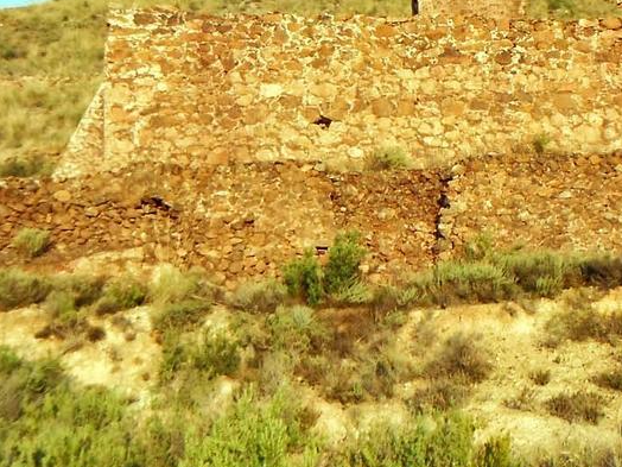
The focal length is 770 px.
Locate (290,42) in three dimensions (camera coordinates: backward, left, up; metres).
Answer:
(-11.67, 0.28, 2.88)

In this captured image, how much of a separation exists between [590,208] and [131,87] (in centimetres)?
675

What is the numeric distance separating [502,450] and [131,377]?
198 inches

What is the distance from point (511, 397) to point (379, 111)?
18.3ft

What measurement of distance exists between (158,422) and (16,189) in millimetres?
6185

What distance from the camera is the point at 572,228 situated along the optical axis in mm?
10116

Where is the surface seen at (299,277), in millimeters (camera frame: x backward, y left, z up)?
(-9892, 105, -538)

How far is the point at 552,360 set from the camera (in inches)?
306

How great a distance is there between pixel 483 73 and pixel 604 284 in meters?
4.13

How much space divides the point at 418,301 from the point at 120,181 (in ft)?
14.6

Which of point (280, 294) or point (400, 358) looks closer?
point (400, 358)

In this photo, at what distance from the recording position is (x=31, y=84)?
2175 cm

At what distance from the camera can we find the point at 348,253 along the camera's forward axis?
993 cm

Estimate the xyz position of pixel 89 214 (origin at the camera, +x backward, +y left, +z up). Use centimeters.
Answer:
(-1079, 283, 27)

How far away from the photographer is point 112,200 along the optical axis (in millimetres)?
10853

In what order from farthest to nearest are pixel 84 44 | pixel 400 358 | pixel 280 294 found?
pixel 84 44, pixel 280 294, pixel 400 358

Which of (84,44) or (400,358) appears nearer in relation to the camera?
(400,358)

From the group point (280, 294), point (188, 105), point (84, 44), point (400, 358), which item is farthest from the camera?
point (84, 44)

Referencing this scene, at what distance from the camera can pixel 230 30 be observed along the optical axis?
11.7 meters

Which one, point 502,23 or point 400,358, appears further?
point 502,23

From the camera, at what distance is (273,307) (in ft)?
31.4

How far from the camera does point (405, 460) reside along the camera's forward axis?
4959mm

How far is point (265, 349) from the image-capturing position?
28.2 ft
